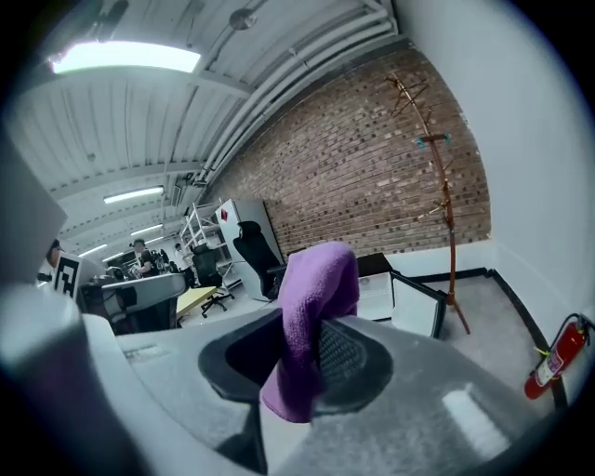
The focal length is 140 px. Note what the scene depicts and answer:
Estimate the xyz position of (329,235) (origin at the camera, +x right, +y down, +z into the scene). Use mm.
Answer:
(352, -57, 1654)

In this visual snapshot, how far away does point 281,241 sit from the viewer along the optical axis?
213.3 centimetres

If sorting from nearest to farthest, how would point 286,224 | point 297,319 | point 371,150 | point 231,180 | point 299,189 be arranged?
point 297,319 → point 371,150 → point 299,189 → point 286,224 → point 231,180

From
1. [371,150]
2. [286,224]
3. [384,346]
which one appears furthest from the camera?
[286,224]

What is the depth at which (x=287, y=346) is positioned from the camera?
87mm

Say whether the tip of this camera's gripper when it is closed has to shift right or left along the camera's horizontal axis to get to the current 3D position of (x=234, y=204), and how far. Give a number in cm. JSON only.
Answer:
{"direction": "left", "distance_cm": 81.2}

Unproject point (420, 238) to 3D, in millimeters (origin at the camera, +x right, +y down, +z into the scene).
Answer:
(1151, -19, 1100)

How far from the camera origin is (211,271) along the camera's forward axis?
2.11 m

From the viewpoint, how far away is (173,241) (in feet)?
12.87

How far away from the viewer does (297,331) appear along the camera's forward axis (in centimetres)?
8.6

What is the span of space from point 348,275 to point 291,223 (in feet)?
6.04

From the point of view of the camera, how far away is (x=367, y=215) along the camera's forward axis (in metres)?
1.34

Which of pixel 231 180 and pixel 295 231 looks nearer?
pixel 295 231

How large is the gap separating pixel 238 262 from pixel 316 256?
2.07 meters

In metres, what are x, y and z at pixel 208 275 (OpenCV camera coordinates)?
(-1.521, 0.586, 2.063)

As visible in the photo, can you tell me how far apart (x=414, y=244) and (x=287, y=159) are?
5.634 feet

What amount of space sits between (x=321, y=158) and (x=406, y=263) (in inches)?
56.24

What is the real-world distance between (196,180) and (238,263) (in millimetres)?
2099

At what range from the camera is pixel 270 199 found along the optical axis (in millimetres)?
1996

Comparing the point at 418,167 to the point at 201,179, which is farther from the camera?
the point at 201,179

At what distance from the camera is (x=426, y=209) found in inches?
39.44

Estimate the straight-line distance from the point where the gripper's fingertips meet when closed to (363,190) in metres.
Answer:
1.45

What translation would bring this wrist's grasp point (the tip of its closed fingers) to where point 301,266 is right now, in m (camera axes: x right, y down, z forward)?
(0.008, -0.032, 0.003)

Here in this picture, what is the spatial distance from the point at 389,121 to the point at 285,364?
1.65 m

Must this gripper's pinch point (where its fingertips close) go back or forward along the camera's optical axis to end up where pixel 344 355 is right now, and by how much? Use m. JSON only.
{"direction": "back", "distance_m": 0.043}

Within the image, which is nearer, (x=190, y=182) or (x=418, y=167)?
(x=418, y=167)

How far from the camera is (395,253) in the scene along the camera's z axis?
1.28m
